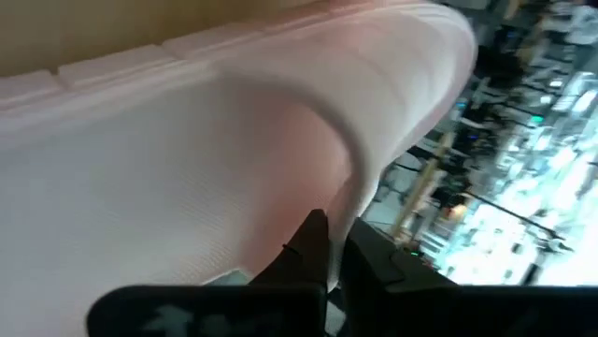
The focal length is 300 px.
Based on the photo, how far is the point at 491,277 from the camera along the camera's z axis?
266.5cm

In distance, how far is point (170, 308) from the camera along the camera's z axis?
0.115ft

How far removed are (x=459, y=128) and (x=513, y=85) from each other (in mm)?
740

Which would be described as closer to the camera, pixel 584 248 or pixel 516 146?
pixel 584 248

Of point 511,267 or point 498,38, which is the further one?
point 498,38

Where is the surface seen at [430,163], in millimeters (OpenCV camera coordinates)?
(1018, -54, 2368)

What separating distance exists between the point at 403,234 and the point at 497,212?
42.52 inches

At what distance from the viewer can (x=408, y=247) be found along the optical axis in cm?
251.1

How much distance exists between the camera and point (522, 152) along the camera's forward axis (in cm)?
315.6

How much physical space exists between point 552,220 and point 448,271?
1.044m

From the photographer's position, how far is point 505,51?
3287 mm

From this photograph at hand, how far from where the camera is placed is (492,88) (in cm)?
350.2

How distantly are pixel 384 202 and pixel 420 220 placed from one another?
353mm

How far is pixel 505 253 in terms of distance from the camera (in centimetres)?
267.1

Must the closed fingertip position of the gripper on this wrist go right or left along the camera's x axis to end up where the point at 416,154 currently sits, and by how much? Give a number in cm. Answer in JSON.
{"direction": "right", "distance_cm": 104.0}

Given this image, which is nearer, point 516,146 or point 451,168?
point 451,168

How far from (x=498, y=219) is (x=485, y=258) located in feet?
1.245

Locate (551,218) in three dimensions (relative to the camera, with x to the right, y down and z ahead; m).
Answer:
(2.318, 0.445, 2.762)

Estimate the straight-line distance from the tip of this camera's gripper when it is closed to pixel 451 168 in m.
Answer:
2.808

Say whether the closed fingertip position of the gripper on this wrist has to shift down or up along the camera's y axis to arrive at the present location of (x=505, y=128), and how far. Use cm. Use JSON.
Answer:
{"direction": "up", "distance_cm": 47.7}

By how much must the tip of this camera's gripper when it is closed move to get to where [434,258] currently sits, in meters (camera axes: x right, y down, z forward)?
(1.206, 0.787, 2.635)

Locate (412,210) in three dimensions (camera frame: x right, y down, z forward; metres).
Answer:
(0.872, 0.310, 2.352)

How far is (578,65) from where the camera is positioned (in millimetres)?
3041

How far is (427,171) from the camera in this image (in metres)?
2.361

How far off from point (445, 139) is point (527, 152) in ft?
4.744
